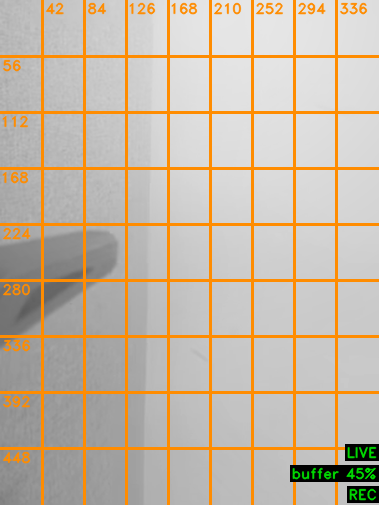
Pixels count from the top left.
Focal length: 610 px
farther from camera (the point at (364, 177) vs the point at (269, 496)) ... point at (269, 496)
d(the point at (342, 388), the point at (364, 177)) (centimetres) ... 21.3
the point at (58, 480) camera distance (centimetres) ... 40.1
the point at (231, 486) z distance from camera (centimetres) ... 73.1
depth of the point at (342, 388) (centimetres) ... 66.9
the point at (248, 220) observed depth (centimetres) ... 65.9
